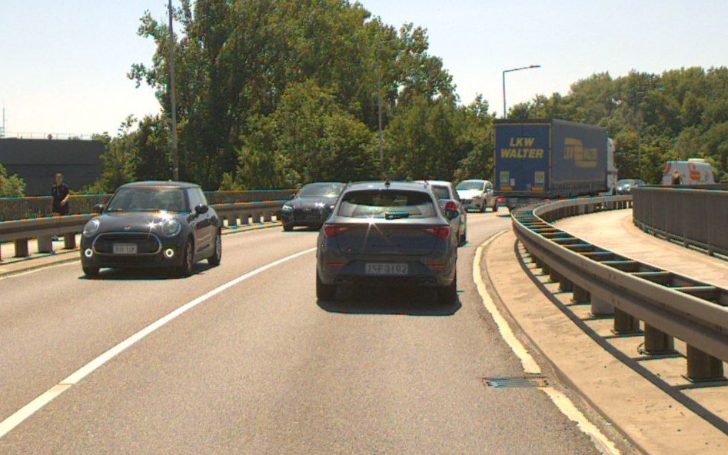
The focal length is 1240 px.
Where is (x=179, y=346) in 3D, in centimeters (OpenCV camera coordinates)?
(-168, 103, 1130)

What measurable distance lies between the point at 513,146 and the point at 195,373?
44.9 metres

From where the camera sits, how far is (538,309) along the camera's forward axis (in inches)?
534

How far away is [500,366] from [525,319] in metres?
2.77

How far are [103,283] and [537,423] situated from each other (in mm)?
11158

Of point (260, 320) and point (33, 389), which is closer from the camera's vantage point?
point (33, 389)

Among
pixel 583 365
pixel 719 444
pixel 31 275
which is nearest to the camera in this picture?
pixel 719 444

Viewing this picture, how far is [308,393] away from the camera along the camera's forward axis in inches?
353

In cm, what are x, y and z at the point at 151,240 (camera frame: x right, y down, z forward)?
(-332, 19, 1929)

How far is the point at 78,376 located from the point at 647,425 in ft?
14.4

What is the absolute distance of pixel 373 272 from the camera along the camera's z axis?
14.1 meters

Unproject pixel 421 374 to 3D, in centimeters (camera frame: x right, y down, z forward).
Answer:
(45, 111, 988)

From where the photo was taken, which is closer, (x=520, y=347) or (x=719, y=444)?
(x=719, y=444)

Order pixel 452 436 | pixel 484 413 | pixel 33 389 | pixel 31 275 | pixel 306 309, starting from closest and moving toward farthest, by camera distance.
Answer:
pixel 452 436, pixel 484 413, pixel 33 389, pixel 306 309, pixel 31 275

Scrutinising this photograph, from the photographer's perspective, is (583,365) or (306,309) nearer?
(583,365)

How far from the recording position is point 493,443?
7.27m

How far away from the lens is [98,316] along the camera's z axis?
1379cm

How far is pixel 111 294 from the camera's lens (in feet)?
53.1

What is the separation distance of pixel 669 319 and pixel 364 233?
20.1ft

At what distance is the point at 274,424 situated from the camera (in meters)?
7.90

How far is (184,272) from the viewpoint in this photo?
1963 cm

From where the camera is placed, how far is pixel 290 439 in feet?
24.1

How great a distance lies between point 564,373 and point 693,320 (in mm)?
2030
